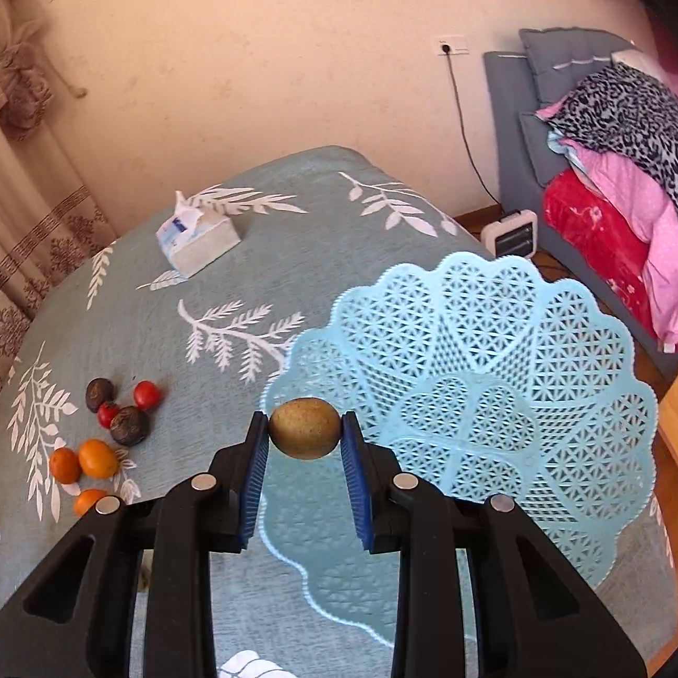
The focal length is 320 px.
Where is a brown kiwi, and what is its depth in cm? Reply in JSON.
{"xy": [303, 428], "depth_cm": 11.1}
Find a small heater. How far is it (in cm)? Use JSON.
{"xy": [511, 238], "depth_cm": 101.4}
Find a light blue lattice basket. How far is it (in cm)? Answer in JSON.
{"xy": [514, 397], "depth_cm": 16.6}
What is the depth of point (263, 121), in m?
0.930
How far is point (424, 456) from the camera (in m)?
0.172
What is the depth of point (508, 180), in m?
1.133
